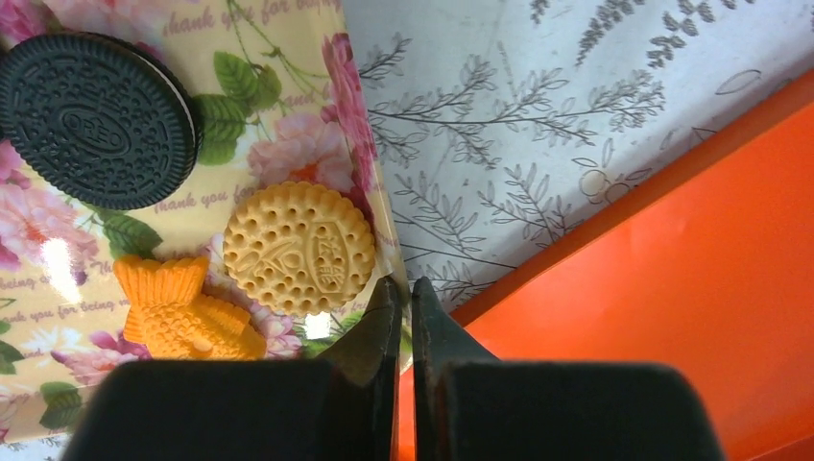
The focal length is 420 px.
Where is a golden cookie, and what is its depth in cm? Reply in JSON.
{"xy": [298, 235], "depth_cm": 13.0}
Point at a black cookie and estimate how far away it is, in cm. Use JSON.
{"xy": [97, 119], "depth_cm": 10.8}
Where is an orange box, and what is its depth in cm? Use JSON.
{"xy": [674, 283], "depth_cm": 16.3}
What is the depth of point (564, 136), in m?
0.13
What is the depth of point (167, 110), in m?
0.11
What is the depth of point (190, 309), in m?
0.14
